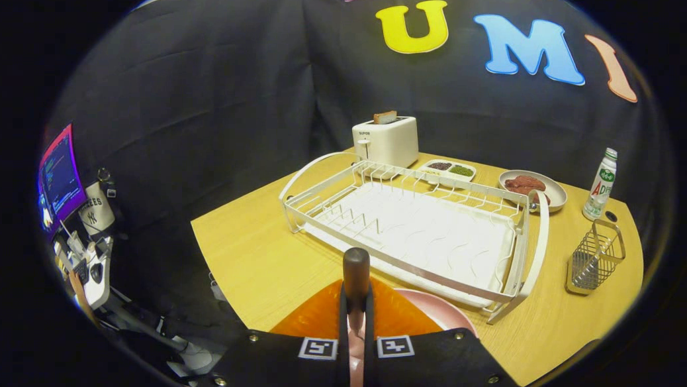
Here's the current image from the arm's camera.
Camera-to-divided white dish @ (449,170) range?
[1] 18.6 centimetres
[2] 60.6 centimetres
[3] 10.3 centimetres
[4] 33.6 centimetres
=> [2] 60.6 centimetres
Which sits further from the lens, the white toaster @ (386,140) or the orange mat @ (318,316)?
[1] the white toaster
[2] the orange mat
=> [1] the white toaster
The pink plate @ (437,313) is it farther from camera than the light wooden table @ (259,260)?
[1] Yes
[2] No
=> [2] No
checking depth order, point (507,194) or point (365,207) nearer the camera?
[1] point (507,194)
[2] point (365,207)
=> [1] point (507,194)
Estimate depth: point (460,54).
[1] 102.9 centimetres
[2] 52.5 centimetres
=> [2] 52.5 centimetres
